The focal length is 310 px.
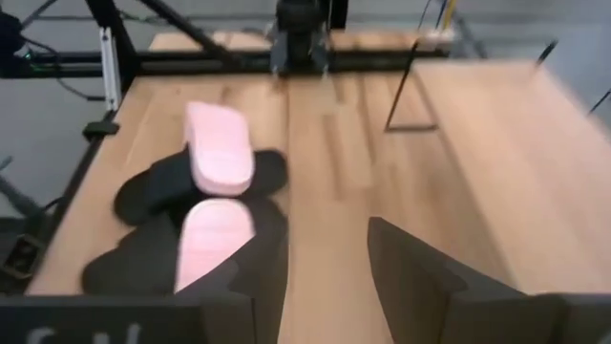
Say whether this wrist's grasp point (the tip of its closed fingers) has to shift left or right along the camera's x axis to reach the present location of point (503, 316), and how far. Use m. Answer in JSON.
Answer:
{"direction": "right", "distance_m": 0.020}

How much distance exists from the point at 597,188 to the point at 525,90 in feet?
0.528

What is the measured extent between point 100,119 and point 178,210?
0.338 m

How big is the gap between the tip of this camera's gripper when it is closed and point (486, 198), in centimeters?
25.5

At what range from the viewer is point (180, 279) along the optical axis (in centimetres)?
31.1

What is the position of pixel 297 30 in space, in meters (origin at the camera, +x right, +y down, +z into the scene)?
(-0.012, -0.283, 0.611)

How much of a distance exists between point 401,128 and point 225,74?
1.269ft

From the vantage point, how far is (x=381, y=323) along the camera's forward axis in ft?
1.198

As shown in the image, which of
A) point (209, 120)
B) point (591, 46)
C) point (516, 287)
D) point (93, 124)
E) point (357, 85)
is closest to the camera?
point (516, 287)

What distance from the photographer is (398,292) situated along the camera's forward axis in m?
0.081

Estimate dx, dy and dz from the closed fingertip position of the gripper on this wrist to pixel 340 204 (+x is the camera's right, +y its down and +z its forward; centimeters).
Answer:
(4.5, 2.8, 36.1)

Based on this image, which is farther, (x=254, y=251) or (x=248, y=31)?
(x=248, y=31)

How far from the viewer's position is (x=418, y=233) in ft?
1.439

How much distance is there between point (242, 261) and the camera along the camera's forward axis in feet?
0.232

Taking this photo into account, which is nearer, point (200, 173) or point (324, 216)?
point (200, 173)

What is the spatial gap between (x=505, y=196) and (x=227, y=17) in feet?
8.983

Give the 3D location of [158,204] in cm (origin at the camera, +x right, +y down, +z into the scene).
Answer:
(-19.0, 4.0, 40.3)

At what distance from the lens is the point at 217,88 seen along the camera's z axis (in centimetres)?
64.4

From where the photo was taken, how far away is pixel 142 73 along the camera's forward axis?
664 millimetres

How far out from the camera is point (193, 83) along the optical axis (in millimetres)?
652

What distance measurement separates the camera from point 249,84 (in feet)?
2.139

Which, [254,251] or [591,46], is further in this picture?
[591,46]

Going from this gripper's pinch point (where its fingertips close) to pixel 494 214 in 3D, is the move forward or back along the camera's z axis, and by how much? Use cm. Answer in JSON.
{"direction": "forward", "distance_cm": 18.0}

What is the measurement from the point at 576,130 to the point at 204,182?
44.7 centimetres

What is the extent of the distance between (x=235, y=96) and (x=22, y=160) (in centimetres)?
38.1

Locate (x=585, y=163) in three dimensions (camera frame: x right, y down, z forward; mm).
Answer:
(302, -10, 328)

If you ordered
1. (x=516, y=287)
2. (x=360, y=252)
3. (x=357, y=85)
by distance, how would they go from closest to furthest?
(x=516, y=287) < (x=360, y=252) < (x=357, y=85)
